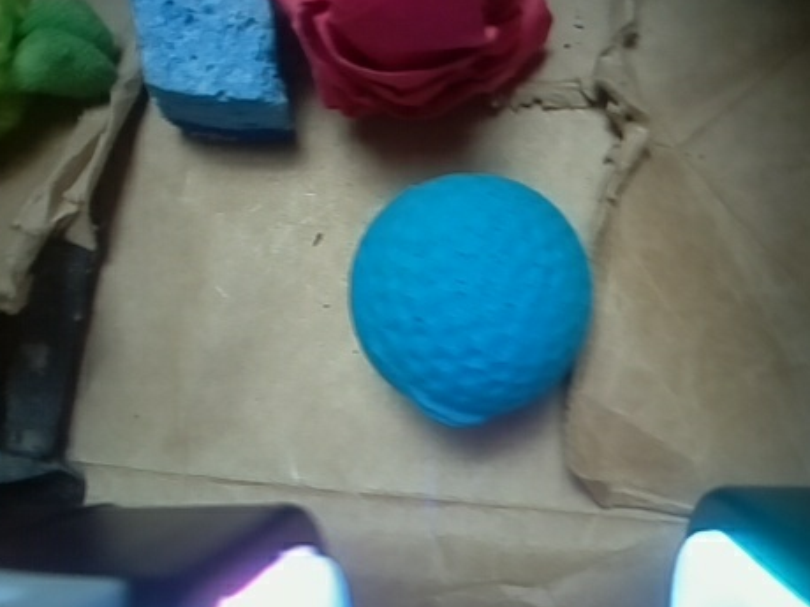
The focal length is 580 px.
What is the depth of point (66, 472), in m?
0.11
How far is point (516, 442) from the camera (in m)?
0.11
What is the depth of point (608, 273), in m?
0.11
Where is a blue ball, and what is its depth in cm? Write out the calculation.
Location: (471, 270)
Opposite edges: (386, 208), (557, 380)
Span in pixels = sqrt((557 - 386)^2 + (380 - 208)^2) = 243 px
Actual span: about 3.8 cm
Distance from the camera = focal length * actual span / span in pixels = 580 * 3.8 / 243 = 9.1 cm
